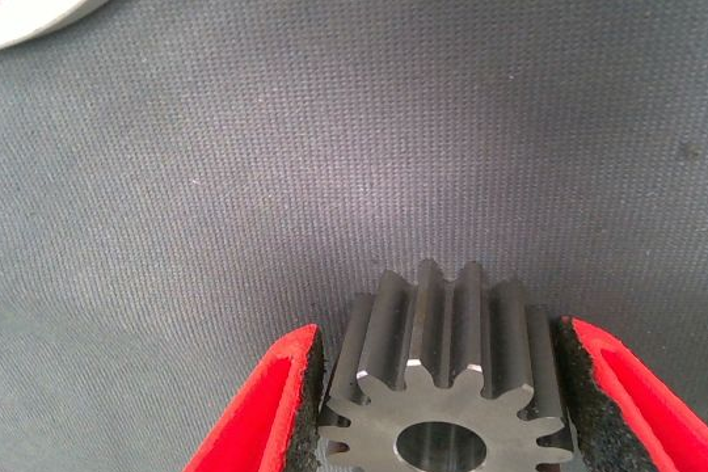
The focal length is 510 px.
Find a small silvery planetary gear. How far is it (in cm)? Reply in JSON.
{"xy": [442, 411], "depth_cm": 7.8}
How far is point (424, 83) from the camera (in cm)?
7.6
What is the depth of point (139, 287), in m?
0.11
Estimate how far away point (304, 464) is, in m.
0.07
